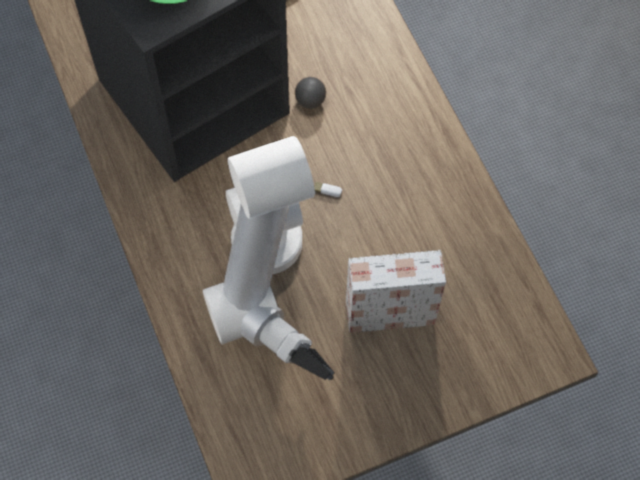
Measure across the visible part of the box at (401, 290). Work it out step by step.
Physical size ≈ 17.9 cm
Edge pixels: (346, 295), (444, 287)
Size in the image = √((444 - 346)² + (295 - 287)²) = 98 px
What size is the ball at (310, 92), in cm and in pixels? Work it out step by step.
Physical size ≈ 6.4 cm
Edge pixels: (310, 77), (310, 108)
Size in the image = 108 - 77 = 31 px
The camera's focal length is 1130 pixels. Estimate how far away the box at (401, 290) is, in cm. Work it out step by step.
Distance = focal length × physical size / size in the image = 1130 × 17.9 / 98 = 206.4 cm
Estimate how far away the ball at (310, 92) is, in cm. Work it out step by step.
Distance = focal length × physical size / size in the image = 1130 × 6.4 / 31 = 233.3 cm
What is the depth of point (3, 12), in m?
3.491
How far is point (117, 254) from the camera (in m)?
3.144
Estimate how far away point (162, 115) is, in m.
2.090
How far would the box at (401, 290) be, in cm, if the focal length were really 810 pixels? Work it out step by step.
Distance = focal length × physical size / size in the image = 810 × 17.9 / 98 = 147.9 cm
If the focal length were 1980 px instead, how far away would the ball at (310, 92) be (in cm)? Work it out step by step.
Distance = focal length × physical size / size in the image = 1980 × 6.4 / 31 = 408.8 cm
